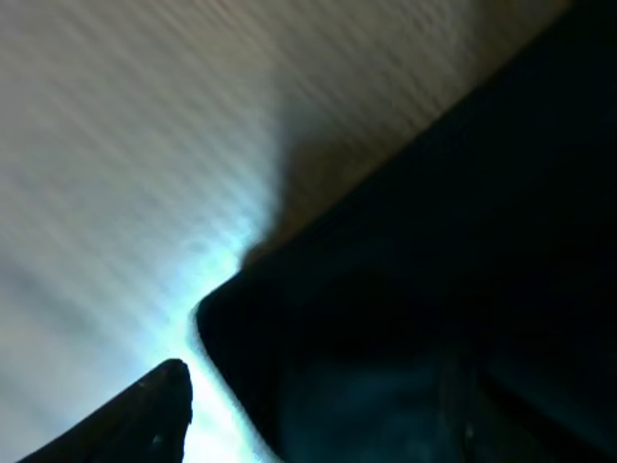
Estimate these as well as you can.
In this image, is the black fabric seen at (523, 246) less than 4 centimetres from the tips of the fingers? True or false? False
